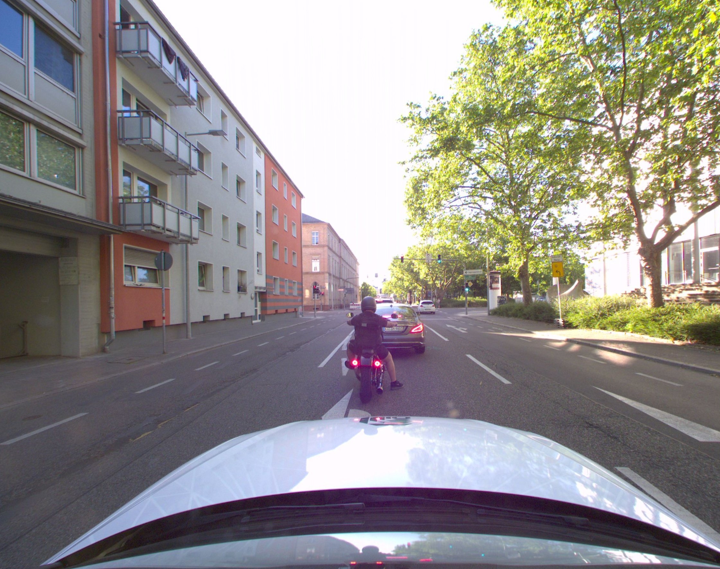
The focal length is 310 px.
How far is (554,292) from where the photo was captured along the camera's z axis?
17.4 m

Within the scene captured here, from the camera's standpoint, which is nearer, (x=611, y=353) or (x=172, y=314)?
(x=611, y=353)

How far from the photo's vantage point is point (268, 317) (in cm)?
2342

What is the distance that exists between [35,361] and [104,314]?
1.89m

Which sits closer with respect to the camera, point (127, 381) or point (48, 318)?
point (127, 381)

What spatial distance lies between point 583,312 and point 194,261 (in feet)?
57.1

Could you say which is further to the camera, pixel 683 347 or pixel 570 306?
pixel 570 306

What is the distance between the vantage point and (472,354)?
828 cm

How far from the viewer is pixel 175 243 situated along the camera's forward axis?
42.6 ft

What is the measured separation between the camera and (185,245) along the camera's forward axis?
13904 millimetres

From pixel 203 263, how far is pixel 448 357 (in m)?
13.1

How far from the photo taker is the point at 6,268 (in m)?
9.85

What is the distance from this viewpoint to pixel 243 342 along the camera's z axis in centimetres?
1295

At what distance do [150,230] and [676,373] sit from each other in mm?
14611

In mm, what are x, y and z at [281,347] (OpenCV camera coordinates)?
(-2731, 2194, 11108)

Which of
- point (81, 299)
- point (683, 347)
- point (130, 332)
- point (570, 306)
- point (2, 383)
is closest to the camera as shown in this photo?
point (2, 383)

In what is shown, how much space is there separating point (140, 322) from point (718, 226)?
16713 millimetres

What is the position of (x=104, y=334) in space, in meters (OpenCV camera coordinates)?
(-7.80, 1.55, 10.10)

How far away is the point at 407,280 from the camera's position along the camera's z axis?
74971 mm

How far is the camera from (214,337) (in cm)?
1411

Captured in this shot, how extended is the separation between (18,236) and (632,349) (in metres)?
16.6

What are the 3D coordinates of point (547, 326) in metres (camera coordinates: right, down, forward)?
(9.50, 2.10, 14.97)

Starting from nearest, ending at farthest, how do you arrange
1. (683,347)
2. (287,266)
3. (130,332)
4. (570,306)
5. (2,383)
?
(2,383) → (683,347) → (130,332) → (570,306) → (287,266)
